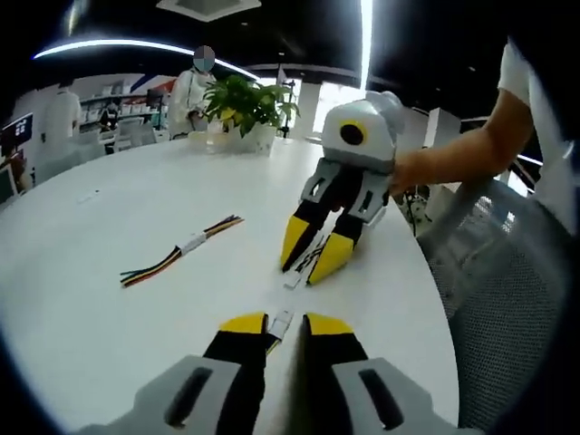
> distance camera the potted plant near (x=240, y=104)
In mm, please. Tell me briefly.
About 570 millimetres.
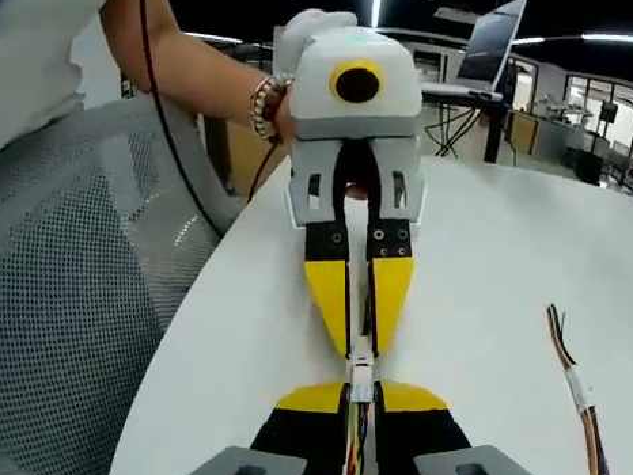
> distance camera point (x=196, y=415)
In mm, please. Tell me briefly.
About 128 millimetres.
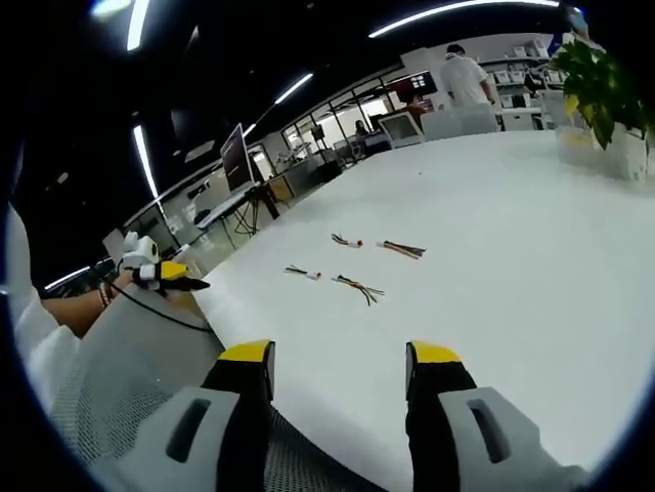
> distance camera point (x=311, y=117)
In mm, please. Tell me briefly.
About 5224 millimetres.
